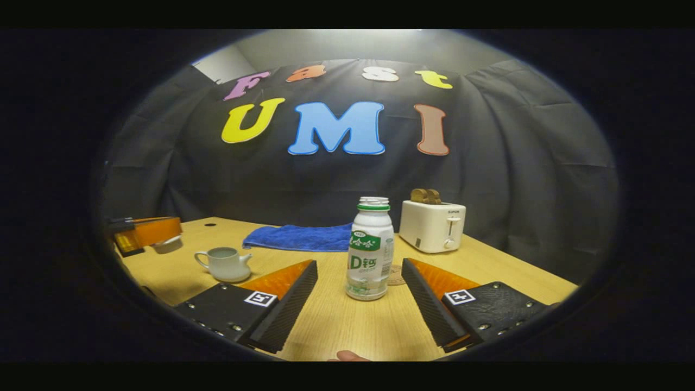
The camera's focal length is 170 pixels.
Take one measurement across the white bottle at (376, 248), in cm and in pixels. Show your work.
Physical size ≈ 6.1 cm
Edge pixels: (348, 246), (394, 250)
Size in the image = √((394 - 348)² + (250 - 246)²) = 46 px
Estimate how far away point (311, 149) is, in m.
0.581
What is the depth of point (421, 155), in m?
0.577
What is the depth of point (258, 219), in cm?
65.4
